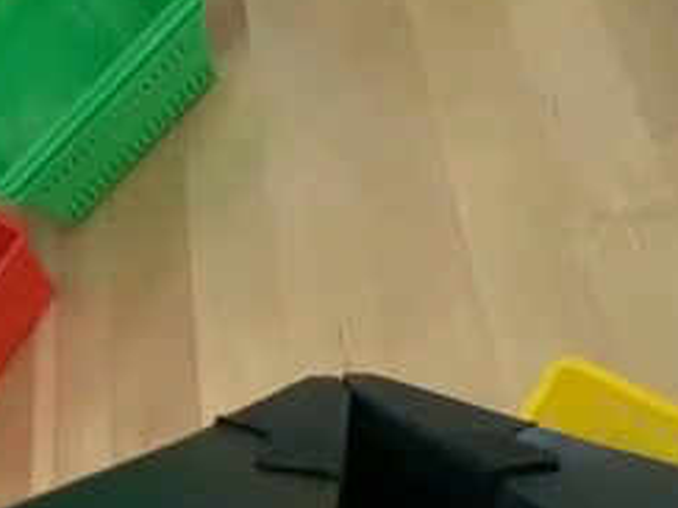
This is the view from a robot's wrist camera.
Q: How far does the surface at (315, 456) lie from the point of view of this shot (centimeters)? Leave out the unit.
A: 7
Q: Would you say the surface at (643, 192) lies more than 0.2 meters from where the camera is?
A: yes
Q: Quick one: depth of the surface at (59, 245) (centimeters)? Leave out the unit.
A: 51
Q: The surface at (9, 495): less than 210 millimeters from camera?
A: no
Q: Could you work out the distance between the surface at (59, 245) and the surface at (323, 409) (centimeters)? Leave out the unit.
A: 45
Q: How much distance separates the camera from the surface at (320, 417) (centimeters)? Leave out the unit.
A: 9
